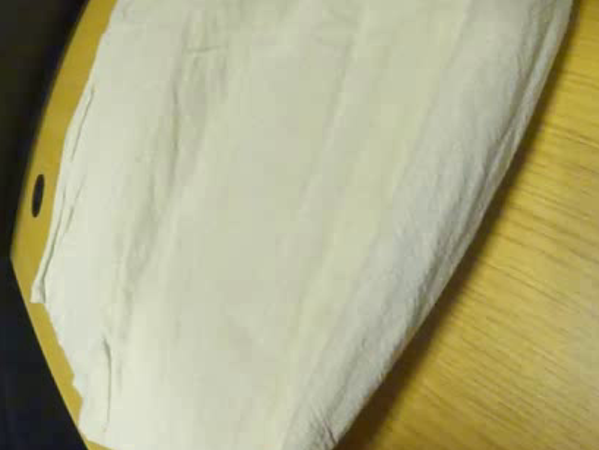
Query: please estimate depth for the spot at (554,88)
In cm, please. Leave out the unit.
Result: 10.2
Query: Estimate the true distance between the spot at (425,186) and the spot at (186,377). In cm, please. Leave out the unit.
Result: 14.0
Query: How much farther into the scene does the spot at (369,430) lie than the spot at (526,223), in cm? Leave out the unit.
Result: 2.2
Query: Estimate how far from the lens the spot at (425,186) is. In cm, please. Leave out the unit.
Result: 11.7
